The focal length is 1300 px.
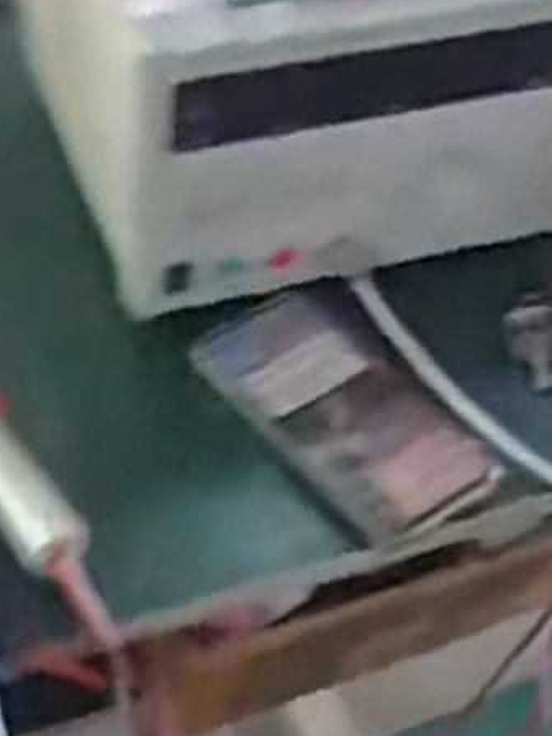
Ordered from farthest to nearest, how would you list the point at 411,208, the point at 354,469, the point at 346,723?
the point at 346,723 → the point at 411,208 → the point at 354,469

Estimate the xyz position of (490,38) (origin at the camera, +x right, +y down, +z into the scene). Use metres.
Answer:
(0.107, -0.166, 0.669)

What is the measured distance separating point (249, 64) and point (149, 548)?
0.939ft

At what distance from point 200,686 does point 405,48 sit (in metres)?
0.360

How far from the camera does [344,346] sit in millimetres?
710

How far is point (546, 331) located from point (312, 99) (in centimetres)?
19.6

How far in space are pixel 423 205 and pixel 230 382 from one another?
0.152 meters

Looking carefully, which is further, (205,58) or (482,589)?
(482,589)

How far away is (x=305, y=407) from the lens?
0.696m

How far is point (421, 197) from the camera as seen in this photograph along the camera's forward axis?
0.739m

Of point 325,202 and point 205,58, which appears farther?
point 325,202

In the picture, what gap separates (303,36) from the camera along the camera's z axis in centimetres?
63.5

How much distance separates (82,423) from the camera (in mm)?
725

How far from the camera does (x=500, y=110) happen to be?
0.715m

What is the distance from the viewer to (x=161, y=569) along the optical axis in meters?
0.756

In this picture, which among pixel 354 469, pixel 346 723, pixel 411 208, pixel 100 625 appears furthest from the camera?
pixel 346 723

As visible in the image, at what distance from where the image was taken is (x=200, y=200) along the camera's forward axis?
680mm

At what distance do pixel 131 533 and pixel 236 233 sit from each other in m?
0.186

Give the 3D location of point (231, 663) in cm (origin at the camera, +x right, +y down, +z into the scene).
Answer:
(-2.5, 16.4, 72.4)

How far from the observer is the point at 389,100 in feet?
2.231

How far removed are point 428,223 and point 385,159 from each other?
5.7 cm

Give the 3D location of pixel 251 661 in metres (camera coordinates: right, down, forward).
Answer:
(-0.014, 0.164, 0.728)

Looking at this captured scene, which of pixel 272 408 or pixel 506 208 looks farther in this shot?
pixel 506 208
